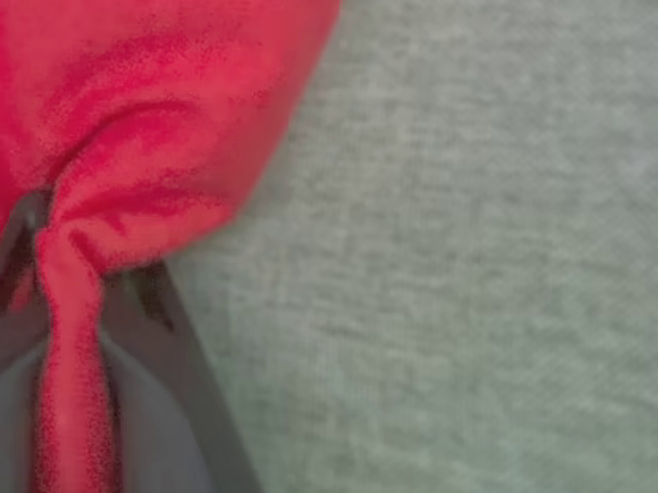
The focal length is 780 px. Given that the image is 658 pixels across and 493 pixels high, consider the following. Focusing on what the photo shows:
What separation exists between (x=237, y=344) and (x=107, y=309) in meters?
0.018

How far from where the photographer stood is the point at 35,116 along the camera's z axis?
8.4 centimetres

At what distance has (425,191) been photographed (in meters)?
0.093

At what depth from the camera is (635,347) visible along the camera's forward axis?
94mm

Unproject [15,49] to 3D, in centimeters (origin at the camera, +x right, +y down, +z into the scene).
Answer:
(-3.5, -2.3, 8.3)

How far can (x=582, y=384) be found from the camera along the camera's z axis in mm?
93

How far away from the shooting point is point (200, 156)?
8.4 cm

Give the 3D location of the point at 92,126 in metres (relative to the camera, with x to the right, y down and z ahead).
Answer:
(-0.026, -0.013, 0.084)

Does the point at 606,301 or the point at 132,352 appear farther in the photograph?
the point at 606,301

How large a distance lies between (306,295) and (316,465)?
1.8 centimetres

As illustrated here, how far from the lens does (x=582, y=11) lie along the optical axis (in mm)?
99

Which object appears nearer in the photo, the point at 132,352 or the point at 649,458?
the point at 132,352

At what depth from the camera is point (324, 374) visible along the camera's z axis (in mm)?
89

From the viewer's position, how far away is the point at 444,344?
3.60 inches

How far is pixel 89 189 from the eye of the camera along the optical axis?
0.081 metres

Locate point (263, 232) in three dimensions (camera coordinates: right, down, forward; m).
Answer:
(-0.007, -0.002, 0.090)

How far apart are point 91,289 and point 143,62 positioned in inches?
1.07

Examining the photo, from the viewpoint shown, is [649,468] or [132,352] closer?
[132,352]

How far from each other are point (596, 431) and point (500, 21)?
46mm
